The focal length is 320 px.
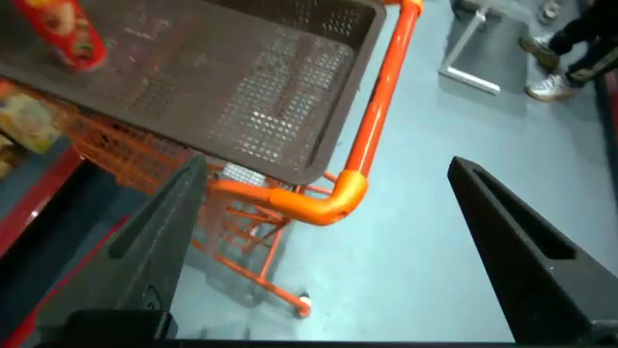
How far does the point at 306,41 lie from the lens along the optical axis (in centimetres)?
56.2

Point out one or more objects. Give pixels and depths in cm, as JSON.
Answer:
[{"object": "can", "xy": [69, 35], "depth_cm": 43.0}]

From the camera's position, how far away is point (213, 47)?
526 millimetres

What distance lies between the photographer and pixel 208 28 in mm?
541

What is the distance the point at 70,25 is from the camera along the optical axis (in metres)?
0.422

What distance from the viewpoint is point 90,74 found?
1.549 ft

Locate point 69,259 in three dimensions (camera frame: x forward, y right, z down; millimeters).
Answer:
(807, -615, 220)

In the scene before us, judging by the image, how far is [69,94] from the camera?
421 mm

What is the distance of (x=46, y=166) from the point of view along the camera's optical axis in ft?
2.217

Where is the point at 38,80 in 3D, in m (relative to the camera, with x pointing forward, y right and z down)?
(0.426, -0.366, -0.126)

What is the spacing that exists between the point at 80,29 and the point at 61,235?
0.574 metres

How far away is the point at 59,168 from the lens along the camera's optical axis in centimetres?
67.8

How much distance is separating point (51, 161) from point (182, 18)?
1.436 ft

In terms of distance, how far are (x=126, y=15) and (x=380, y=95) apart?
1.512ft

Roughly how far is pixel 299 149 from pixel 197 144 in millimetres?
141
